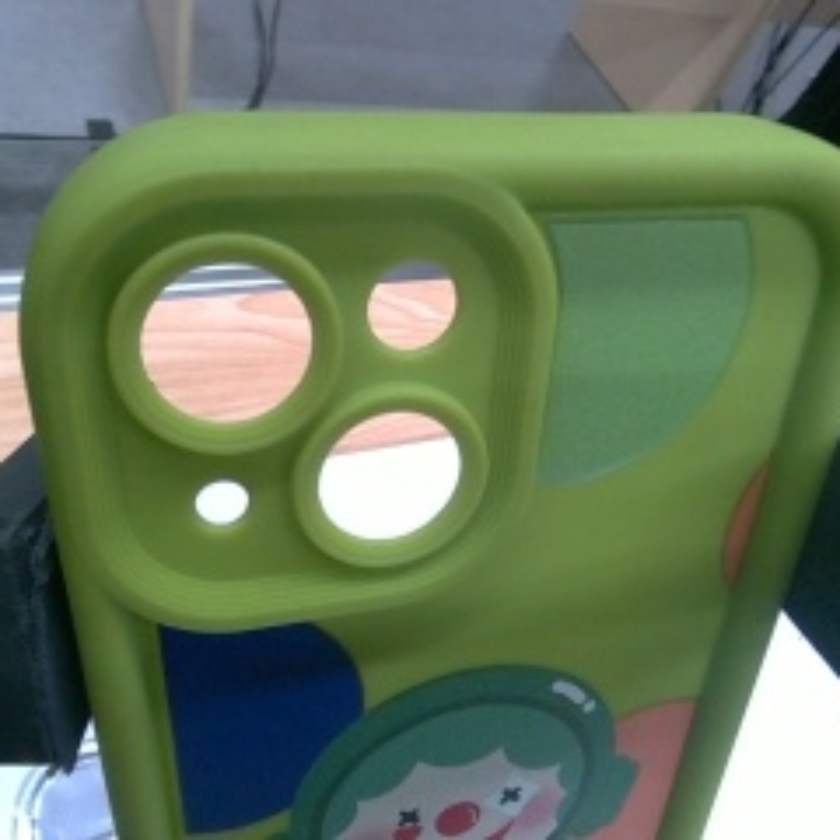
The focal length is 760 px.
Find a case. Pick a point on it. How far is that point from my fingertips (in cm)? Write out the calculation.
Where the fingertips would meet: at (439, 434), depth ~ 11.2 cm
Case: at (540, 526), depth ~ 7.0 cm
Forward = object depth - fingertip depth = 7.0 - 11.2 = -4.2 cm
Right of the fingertips ~ 0.6 cm
Down from the fingertips ~ 0.8 cm
Straight-line distance = sqrt(forward**2 + right**2 + down**2) = sqrt((-4.2)**2 + 0.6**2 + 0.8**2) = 4.3 cm
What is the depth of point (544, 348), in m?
0.06
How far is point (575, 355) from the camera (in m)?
0.06
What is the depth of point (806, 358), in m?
0.07
